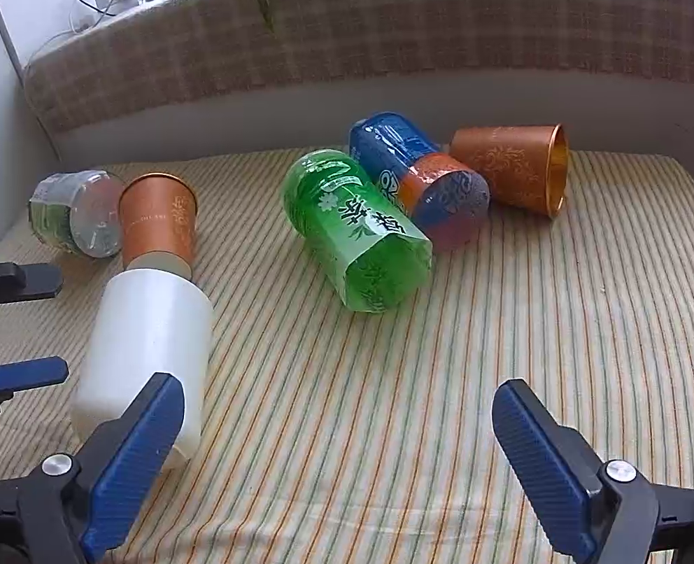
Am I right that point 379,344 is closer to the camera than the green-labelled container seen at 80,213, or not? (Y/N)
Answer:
Y
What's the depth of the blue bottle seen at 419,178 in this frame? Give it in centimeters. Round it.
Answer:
27
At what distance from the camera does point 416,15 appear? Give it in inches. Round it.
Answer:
14
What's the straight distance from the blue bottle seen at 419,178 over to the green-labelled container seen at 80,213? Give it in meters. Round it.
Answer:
0.29
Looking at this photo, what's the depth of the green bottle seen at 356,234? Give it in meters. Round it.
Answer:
0.24
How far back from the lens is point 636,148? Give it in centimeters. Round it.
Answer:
39
